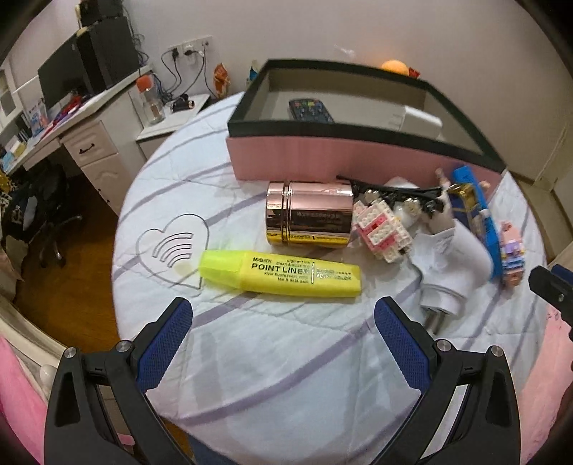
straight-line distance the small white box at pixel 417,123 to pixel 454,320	21.2 cm.
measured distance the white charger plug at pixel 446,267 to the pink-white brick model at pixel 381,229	5.0 cm.
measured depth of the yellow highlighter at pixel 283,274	13.0 cm.
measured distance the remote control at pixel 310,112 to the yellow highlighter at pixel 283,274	19.8 cm.
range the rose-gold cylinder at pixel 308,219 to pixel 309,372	9.0 cm.
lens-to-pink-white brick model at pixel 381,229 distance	11.7 cm.
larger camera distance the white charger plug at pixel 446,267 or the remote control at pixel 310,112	The remote control.
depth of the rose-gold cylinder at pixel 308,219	12.7 cm.
